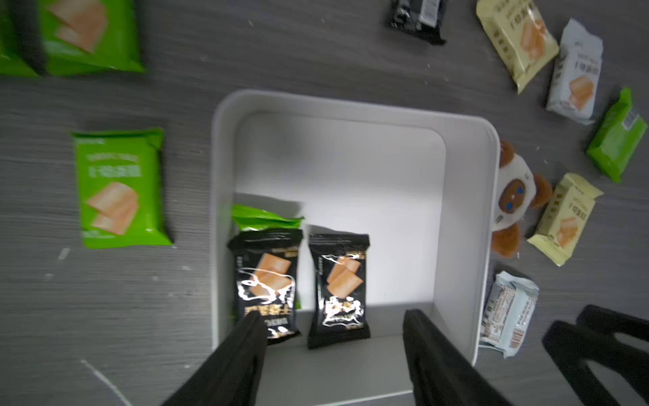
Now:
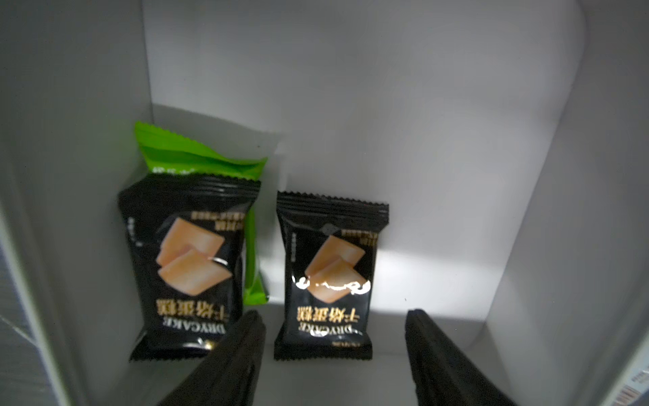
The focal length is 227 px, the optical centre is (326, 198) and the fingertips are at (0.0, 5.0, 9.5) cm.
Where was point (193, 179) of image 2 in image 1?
[266, 231]
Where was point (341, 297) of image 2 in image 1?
[349, 293]
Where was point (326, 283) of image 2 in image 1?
[339, 286]
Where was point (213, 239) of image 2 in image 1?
[285, 262]
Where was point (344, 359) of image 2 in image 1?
[353, 340]
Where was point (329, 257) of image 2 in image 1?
[341, 269]
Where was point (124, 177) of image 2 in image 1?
[225, 234]
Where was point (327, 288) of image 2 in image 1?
[341, 289]
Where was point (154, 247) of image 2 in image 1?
[250, 272]
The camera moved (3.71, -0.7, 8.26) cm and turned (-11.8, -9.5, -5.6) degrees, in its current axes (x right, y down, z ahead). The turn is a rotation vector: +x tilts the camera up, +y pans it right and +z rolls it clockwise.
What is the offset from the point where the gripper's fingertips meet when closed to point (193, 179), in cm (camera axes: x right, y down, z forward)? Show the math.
Same point in image 1: (266, 231)
Lens distortion: small
Corrected for the turn = (266, 231) rotated by (11.8, 9.5, 5.6) degrees = (305, 180)
Parallax in x = 305 - 193 = 112 px
Pixels from centre = 305 - 326 = -21 px
Depth = (focal length · move right - pixels from centre · move ahead) / parallax = (227 · 3.71 - (-21) · 8.26) / 112 = (842.17 - (-173.46)) / 112 = 1015.63 / 112 = 9.1 cm
Right of the camera = (x - centre x) · depth / focal length = (193 - 326) · 9.1 / 227 = -5.3 cm
Down from the camera = (y - centre y) · depth / focal length = (179 - 198) · 9.1 / 227 = -0.8 cm
Offset = (right, down, depth) - fingertips = (-5.3, -0.8, 9.1) - (0.0, 5.0, 9.5) = (-5.3, -5.8, -0.4) cm
Is that point where the fingertips would close? no
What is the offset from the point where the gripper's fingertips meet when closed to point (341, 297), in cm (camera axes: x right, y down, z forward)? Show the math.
Same point in image 1: (349, 293)
Lens distortion: small
Corrected for the turn = (349, 293) rotated by (11.8, 9.5, 5.6) degrees = (378, 247)
Parallax in y = 247 - 297 = -50 px
Pixels from centre = 247 - 198 = 49 px
Depth = (focal length · move down - pixels from centre · move ahead) / parallax = (227 · (-0.7) - 49 · 8.26) / (-50) = (-158.9 - 404.74) / (-50) = -563.64 / (-50) = 11.3 cm
Right of the camera ≈ 0.7 cm
Down from the camera ≈ 4.6 cm
Offset = (right, down, depth) - fingertips = (0.7, 4.6, 11.3) - (0.0, 5.0, 9.5) = (0.7, -0.4, 1.8) cm
Is that point where the fingertips would close? no
